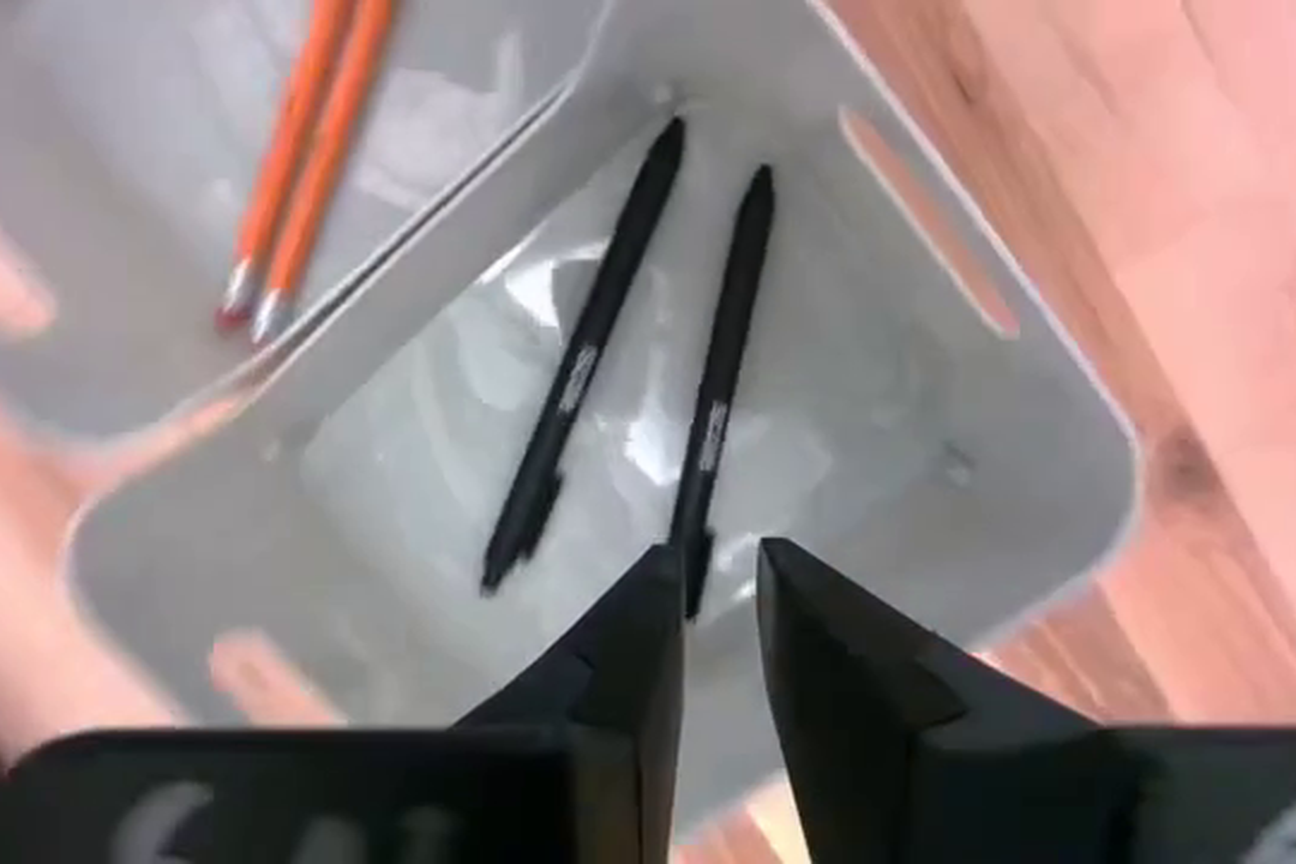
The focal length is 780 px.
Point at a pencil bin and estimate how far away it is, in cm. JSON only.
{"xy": [932, 452], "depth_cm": 22.0}
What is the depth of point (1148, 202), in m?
0.20
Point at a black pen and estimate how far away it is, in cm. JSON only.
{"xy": [536, 481], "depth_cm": 22.6}
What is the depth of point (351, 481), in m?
0.24
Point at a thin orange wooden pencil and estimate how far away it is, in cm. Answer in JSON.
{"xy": [303, 99], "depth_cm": 20.9}
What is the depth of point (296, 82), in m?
0.21
